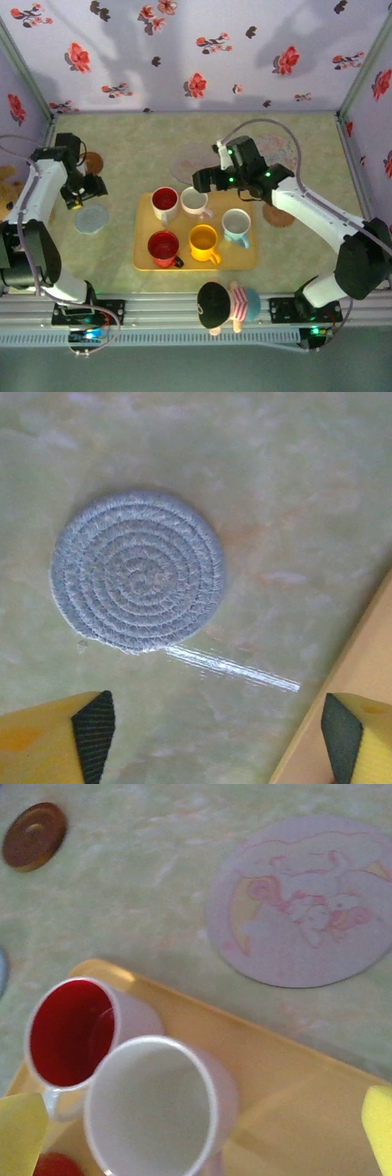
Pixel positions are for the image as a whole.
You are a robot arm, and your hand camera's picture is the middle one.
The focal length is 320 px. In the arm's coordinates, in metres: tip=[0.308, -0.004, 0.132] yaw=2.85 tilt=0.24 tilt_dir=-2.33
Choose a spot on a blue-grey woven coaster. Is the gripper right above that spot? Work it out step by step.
Blue-grey woven coaster: at (138, 570)
Spot straight below the gripper: (197, 580)
Error right in the picture ≈ -0.038 m
Error up in the picture ≈ 0.007 m
Picture right, in the arm's axes = (cos(yaw), sin(yaw)) = (cos(2.85), sin(2.85)) = (-0.958, 0.287)
Picture up, in the arm's axes = (-sin(yaw), cos(yaw)) = (-0.287, -0.958)
Move = error right × picture right + error up × picture up = -0.038 × (-0.958, 0.287) + 0.007 × (-0.287, -0.958) = (0.034, -0.018) m
New position = tip + move = (0.308, -0.004) + (0.034, -0.018) = (0.342, -0.022) m
Distance to move = √(0.034² + (-0.018)²) = 0.038 m
Lined up (within 0.02 m)? 0.038 ≥ 0.02, so no
